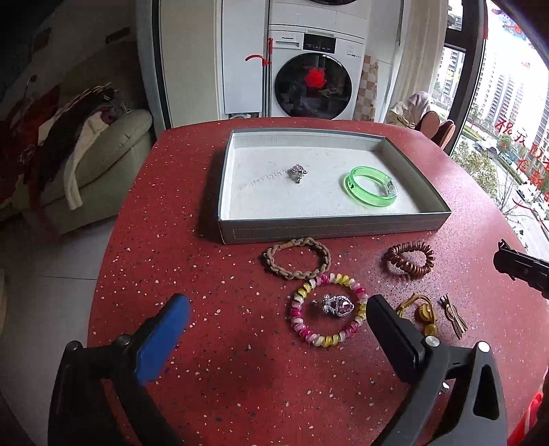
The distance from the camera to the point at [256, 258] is 20.3 cm.
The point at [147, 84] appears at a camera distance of 69.4 cm.
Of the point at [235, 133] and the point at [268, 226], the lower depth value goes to the point at [268, 226].
